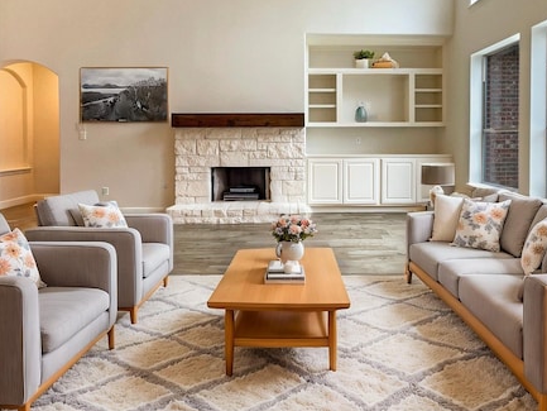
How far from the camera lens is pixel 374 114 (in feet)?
29.5

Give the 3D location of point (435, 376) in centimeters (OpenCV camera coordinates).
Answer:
(86, 90, 280)

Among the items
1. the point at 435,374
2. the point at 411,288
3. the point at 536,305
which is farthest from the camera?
the point at 411,288

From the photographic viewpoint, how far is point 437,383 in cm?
272

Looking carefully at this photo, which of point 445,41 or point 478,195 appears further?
point 445,41

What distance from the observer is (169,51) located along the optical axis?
842cm

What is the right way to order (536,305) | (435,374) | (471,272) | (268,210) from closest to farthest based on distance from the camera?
1. (536,305)
2. (435,374)
3. (471,272)
4. (268,210)

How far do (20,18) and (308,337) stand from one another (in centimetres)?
795

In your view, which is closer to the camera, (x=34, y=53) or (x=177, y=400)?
(x=177, y=400)

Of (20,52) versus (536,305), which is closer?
(536,305)

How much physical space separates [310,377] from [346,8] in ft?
22.4

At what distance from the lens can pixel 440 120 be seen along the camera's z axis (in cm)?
886

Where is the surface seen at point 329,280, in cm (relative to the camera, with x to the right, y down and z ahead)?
(34, 45, 323)

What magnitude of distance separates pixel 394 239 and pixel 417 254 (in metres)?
2.33

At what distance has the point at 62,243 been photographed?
3209 millimetres

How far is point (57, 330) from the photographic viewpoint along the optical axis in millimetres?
2502

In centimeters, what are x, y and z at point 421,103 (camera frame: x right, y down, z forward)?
(256, -177, 893)

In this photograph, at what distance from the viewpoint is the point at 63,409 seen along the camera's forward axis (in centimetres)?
256

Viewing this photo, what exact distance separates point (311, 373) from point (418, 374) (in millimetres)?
572

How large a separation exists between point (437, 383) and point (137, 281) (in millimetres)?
1992

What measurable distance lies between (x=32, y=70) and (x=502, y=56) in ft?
30.2

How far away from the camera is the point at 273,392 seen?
2.66 meters

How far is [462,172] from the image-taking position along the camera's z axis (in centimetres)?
783
